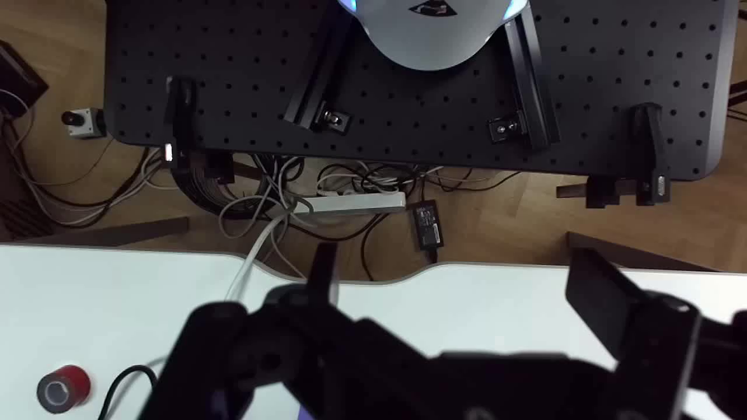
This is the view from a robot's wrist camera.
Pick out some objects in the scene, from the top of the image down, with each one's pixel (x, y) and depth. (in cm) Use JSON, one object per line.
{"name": "white power strip", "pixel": [377, 203], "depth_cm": 124.5}
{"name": "black power adapter", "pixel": [428, 231], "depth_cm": 127.5}
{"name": "red cylindrical object", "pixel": [65, 388], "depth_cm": 52.2}

